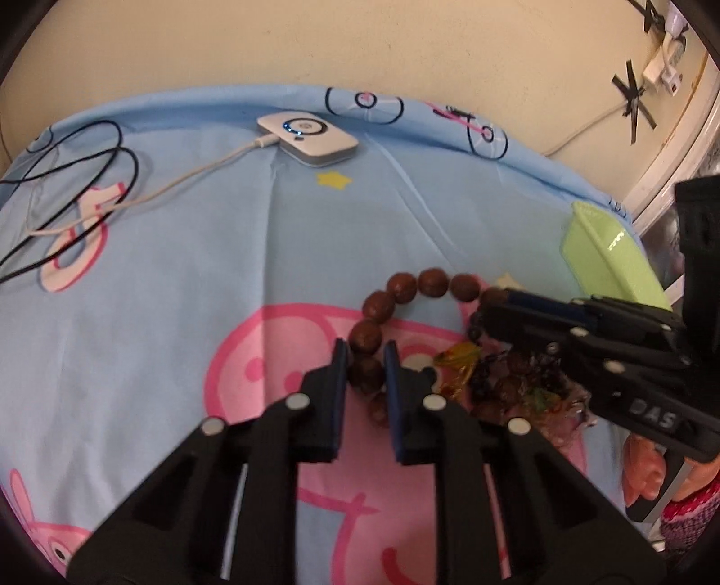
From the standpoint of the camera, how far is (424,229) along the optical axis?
0.20 meters

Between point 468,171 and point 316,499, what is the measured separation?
309 millimetres

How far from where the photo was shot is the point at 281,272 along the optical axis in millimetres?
146

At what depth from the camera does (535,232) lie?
246 millimetres

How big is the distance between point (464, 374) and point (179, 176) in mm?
236

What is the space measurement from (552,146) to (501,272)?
12.64 inches

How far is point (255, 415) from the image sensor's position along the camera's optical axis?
10.4cm

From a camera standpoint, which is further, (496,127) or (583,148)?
(583,148)

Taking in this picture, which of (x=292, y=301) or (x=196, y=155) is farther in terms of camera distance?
(x=196, y=155)

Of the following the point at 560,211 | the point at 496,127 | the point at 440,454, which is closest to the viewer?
the point at 440,454

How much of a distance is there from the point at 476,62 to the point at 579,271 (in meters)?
0.26

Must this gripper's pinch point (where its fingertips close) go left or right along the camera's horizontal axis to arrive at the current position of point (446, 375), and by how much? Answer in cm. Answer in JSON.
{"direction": "right", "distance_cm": 4.4}

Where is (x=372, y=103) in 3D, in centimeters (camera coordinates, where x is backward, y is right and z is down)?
(-23.3, 0.9, -18.2)

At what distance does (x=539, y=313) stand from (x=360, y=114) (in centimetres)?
23.9

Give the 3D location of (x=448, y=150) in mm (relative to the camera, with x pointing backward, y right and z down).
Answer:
(-280, 97, -156)

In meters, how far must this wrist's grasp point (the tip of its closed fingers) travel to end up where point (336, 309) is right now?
0.03

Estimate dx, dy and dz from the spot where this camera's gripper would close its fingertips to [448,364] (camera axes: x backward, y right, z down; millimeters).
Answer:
(-5, 44, 5)

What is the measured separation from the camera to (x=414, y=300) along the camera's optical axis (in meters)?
0.16

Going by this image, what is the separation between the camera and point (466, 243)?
0.20 meters

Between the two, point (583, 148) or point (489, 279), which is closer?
point (489, 279)

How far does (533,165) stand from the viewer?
0.31 m

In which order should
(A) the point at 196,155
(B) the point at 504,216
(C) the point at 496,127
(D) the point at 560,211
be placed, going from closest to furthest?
1. (A) the point at 196,155
2. (B) the point at 504,216
3. (C) the point at 496,127
4. (D) the point at 560,211

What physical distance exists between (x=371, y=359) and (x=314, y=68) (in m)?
0.28

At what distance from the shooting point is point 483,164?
28.9 cm

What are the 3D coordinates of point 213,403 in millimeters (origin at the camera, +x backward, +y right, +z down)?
(-101, -65, 51)

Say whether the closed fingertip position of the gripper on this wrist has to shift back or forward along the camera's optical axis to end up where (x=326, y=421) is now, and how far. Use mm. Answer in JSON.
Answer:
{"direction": "back", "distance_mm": 58}

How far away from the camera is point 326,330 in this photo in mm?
136
